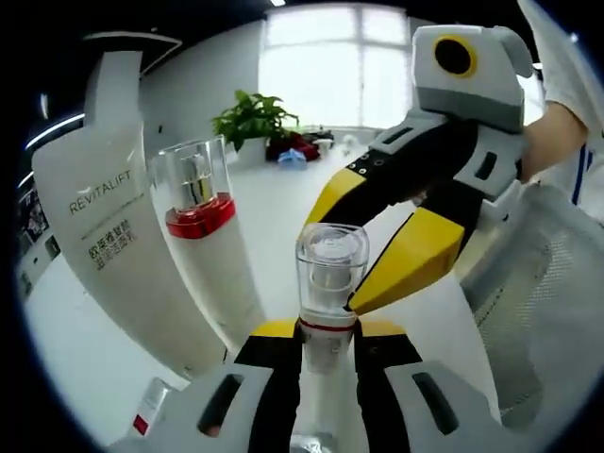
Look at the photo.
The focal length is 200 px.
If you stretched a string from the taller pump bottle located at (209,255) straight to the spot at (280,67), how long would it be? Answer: ~93.9in
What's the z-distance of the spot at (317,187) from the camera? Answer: ~20.9in
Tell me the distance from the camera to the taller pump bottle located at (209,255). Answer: ~3.7in
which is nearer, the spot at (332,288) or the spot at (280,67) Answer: The spot at (332,288)
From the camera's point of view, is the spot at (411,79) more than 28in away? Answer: Yes
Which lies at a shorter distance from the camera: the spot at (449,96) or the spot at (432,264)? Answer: The spot at (432,264)
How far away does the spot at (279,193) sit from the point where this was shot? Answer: ~19.2in
